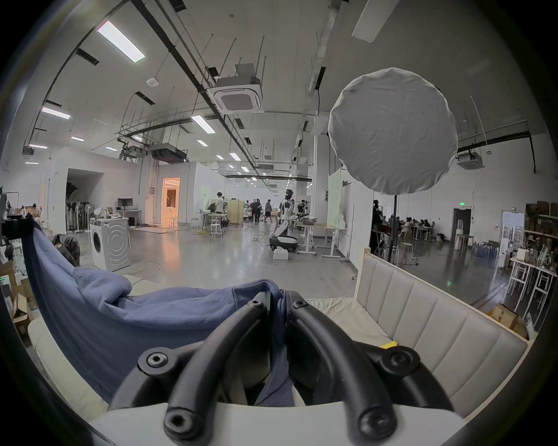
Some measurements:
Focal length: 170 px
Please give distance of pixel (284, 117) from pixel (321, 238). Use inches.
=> 203
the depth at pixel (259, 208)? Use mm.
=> 7009
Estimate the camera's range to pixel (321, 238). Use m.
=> 5.50
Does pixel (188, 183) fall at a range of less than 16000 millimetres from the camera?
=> yes
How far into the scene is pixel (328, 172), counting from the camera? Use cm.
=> 580
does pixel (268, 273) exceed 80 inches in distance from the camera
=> yes
